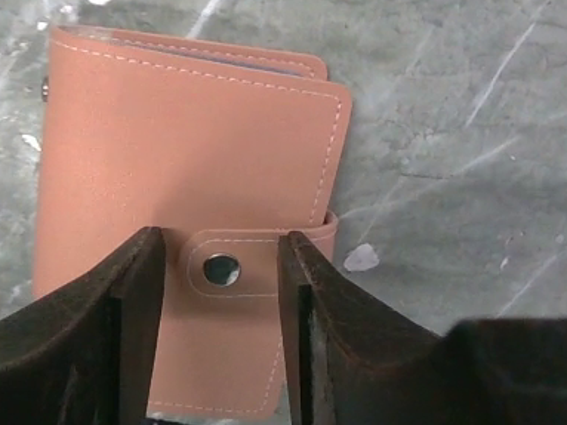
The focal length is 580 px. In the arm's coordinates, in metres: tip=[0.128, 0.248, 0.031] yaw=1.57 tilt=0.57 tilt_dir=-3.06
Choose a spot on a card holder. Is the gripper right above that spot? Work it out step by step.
Card holder: pixel (210, 142)
Going straight down, the gripper lands at: (231, 236)
Gap right in the image: about -0.006 m
Gap up in the image: about 0.024 m
Image right, in the arm's axes = (cos(yaw), sin(yaw)) = (cos(1.57), sin(1.57)) = (0.001, 1.000)
Image up, in the arm's axes = (-sin(yaw), cos(yaw)) = (-1.000, 0.001)
Move = gap right * image right + gap up * image up = -0.006 * (0.001, 1.000) + 0.024 * (-1.000, 0.001) = (-0.024, -0.006) m
New position = tip + move = (0.128, 0.248) + (-0.024, -0.006) = (0.104, 0.242) m
Distance to move = sqrt((-0.024)^2 + (-0.006)^2) = 0.025 m
Lined up (within 0.02 m)? 0.025 >= 0.02, so no
